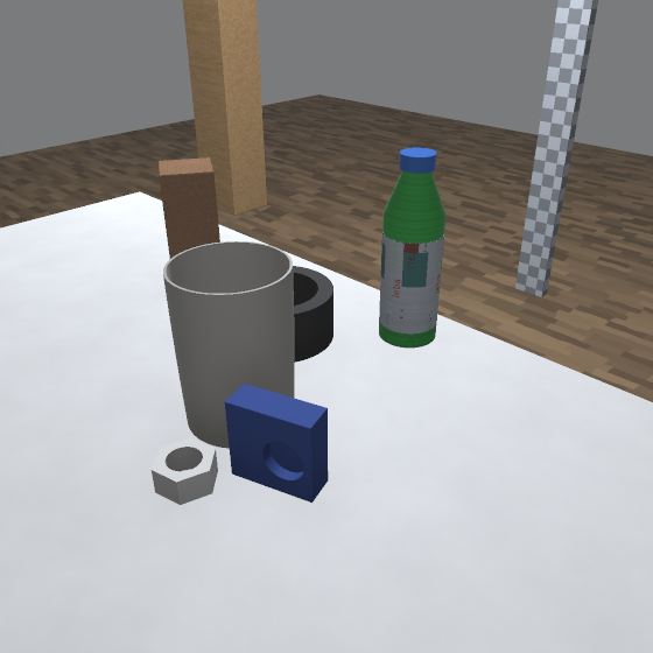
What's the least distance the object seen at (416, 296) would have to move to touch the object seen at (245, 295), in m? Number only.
0.118

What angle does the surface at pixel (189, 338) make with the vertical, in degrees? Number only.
1

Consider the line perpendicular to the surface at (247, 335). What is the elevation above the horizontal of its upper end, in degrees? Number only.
1

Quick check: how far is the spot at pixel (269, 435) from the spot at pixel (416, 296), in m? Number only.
0.214

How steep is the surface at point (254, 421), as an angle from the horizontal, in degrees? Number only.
90

